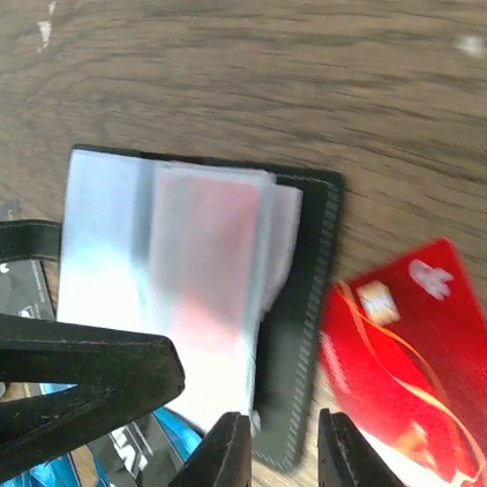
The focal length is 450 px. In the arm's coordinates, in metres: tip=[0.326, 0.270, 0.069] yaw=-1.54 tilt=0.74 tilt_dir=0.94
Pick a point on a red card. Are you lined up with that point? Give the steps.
Red card: at (412, 360)
Where the gripper would land if it went straight down: (383, 387)
Offset right in the image ≈ 0.009 m
Offset up in the image ≈ 0.010 m
Image right, in the arm's axes = (cos(yaw), sin(yaw)) = (cos(-1.54), sin(-1.54)) = (0.031, -1.000)
Image up, in the arm's axes = (-sin(yaw), cos(yaw)) = (1.000, 0.031)
Move = offset right · image right + offset up · image up = 0.009 · (0.031, -1.000) + 0.010 · (1.000, 0.031) = (0.010, -0.009) m
New position = tip + move = (0.326, 0.270) + (0.010, -0.009) = (0.336, 0.261) m
Distance to move = √(0.010² + (-0.009)²) = 0.013 m
Lined up (within 0.02 m)? 0.013 < 0.02, so yes
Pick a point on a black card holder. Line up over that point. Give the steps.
Black card holder: at (290, 328)
Where the gripper would land if it went straight down: (383, 387)
Offset right in the image ≈ -0.031 m
Offset up in the image ≈ 0.017 m
Image right, in the arm's axes = (cos(yaw), sin(yaw)) = (cos(-1.54), sin(-1.54)) = (0.031, -1.000)
Image up, in the arm's axes = (-sin(yaw), cos(yaw)) = (1.000, 0.031)
Move = offset right · image right + offset up · image up = -0.031 · (0.031, -1.000) + 0.017 · (1.000, 0.031) = (0.016, 0.032) m
New position = tip + move = (0.326, 0.270) + (0.016, 0.032) = (0.342, 0.302) m
Distance to move = √(0.016² + 0.032²) = 0.036 m
Lined up before moving (within 0.02 m)? 0.036 ≥ 0.02, so no
